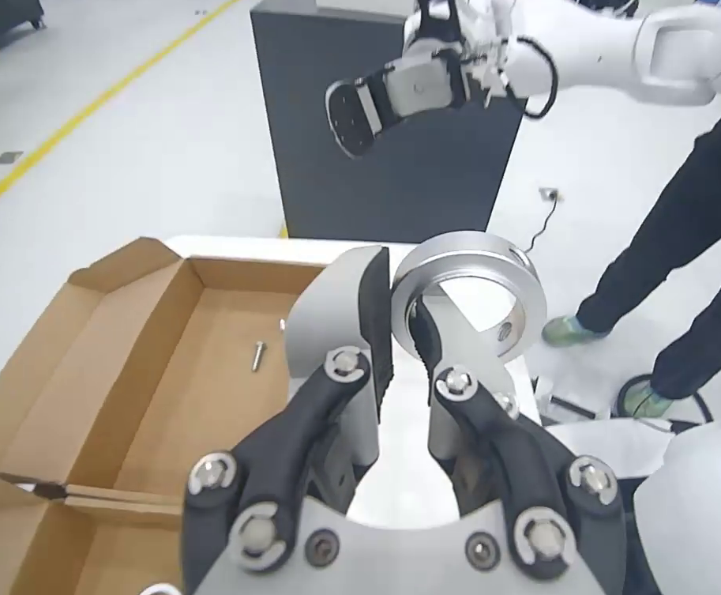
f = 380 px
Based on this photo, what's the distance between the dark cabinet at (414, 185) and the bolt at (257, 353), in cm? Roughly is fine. Roughly 89 centimetres.
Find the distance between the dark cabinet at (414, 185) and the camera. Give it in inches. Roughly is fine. It's about 49 inches away.
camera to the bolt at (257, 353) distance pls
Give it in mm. 536 millimetres or so.
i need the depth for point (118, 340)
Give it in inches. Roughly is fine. Point (118, 340) sits about 20 inches away.
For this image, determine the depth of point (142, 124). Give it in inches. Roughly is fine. Maybe 91 inches.
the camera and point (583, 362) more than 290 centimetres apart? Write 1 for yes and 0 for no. 0
